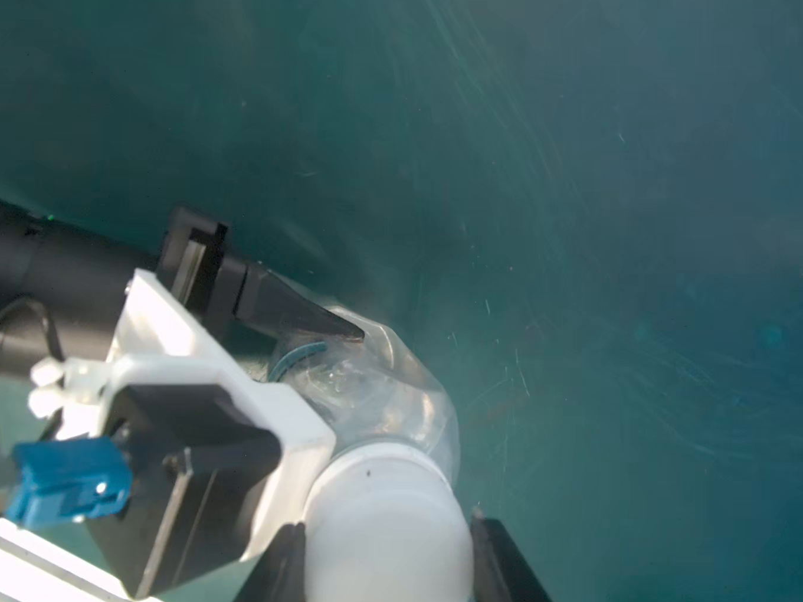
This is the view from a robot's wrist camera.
* **lens-to-white bottle cap near <387, 579> distance:** 3.5 inches.
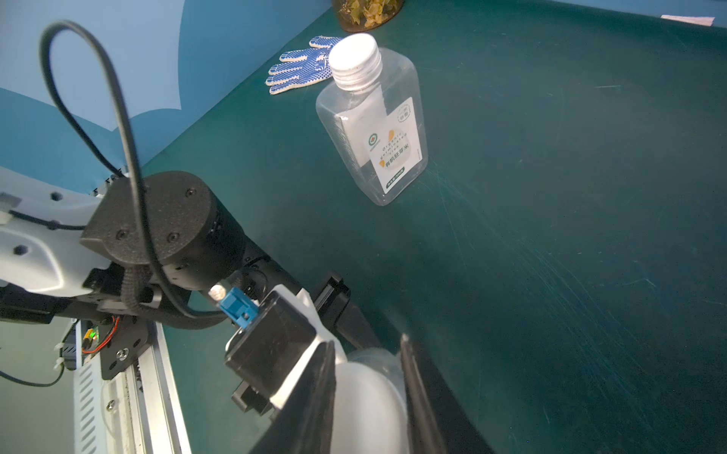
* **lens-to-rectangular labelled bottle near <377, 129> distance:** 9.4 inches.
